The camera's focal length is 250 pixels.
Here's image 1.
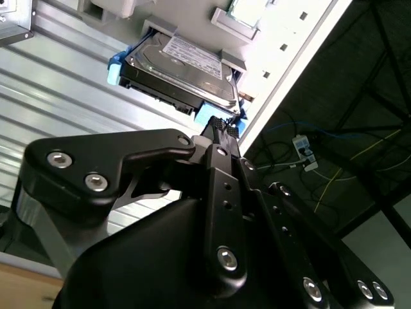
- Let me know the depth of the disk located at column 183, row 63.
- Approximately 0.23 m.
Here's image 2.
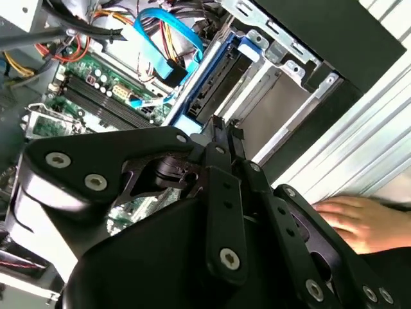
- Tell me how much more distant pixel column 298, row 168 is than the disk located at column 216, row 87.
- It's 0.21 m deeper.
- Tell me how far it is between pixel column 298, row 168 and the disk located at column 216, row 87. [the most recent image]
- Approximately 0.27 m.
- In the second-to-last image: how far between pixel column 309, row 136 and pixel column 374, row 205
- About 0.65 m.
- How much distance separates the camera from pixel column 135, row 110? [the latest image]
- Roughly 0.35 m from the viewpoint.
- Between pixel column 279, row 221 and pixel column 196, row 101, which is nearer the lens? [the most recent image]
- Pixel column 279, row 221 is closest.
